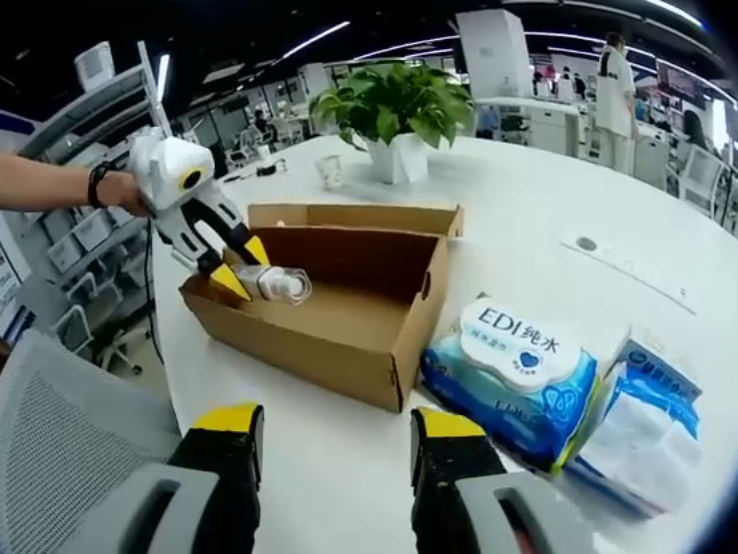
From this camera angle, which side of the bottle seen at 266,282 should you avoid searching to find the wipe pack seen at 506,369: right or left? left
Which side of the image centre has room free of the wipe pack, left or right? left
Making a two-panel strip of the potted plant and the bottle seen at 266,282 arranged as they are in the photo, which panel goes on the left, the potted plant or the bottle seen at 266,282? the bottle
If the gripper always grabs whichever remaining object is closest to the camera, would it grab the bottle seen at 266,282 later than the wipe pack? yes
Suppose the potted plant and the wipe pack were shifted, keeping their distances from the camera, so it looked straight through both. Which would be in front, the wipe pack or the potted plant? the wipe pack
